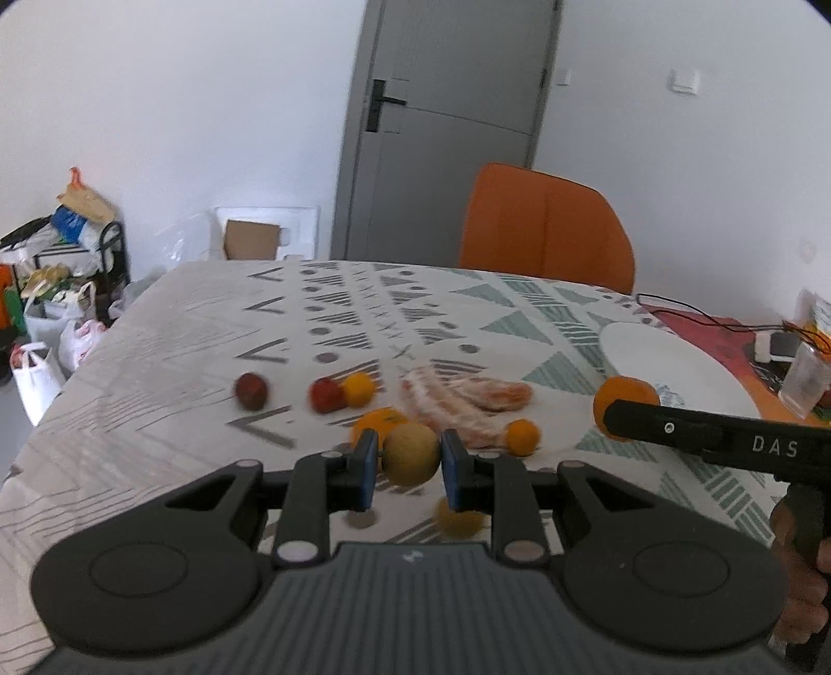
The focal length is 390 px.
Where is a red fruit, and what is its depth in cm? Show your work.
Position in the image: (324, 392)
Opposite edges: (320, 378), (331, 412)
Apparent size = √((331 - 320)² + (412 - 378)²) = 36 px
Physical size ≈ 2.4 cm
Depth = focal length × physical size / apparent size = 390 × 2.4 / 36 = 26.0 cm
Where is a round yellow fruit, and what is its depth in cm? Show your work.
Position in the image: (411, 458)
Opposite edges: (408, 487), (414, 423)
Apparent size = √((414 - 408)² + (487 - 423)²) = 64 px
Physical size ≈ 2.3 cm
Depth = focal length × physical size / apparent size = 390 × 2.3 / 64 = 14.0 cm
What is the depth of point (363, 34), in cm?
116.2
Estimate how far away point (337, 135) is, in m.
1.394
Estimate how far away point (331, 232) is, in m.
1.610
